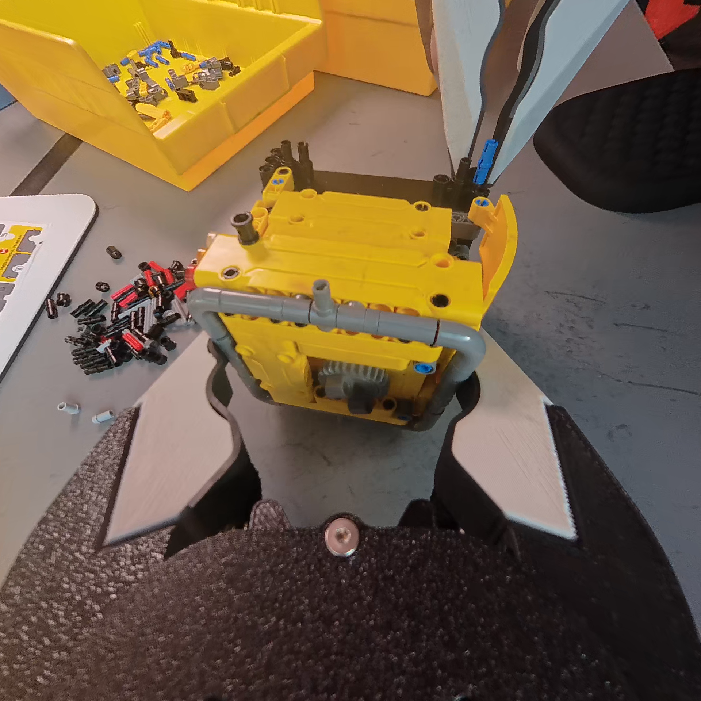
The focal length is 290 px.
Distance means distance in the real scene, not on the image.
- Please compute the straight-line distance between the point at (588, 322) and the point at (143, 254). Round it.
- Roughly 13 inches.
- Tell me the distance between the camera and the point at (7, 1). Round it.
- Roughly 11 inches.
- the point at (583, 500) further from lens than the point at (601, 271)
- No.
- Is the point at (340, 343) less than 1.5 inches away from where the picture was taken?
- No.
